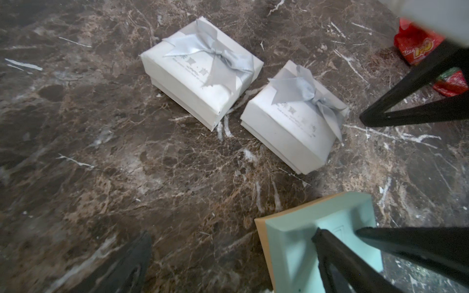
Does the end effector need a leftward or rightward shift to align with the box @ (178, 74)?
left
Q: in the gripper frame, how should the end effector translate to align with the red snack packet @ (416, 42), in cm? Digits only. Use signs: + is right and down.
31.8, -10.9
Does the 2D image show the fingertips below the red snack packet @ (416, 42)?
yes
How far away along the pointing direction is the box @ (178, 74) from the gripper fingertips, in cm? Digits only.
7.0
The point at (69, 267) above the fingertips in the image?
no
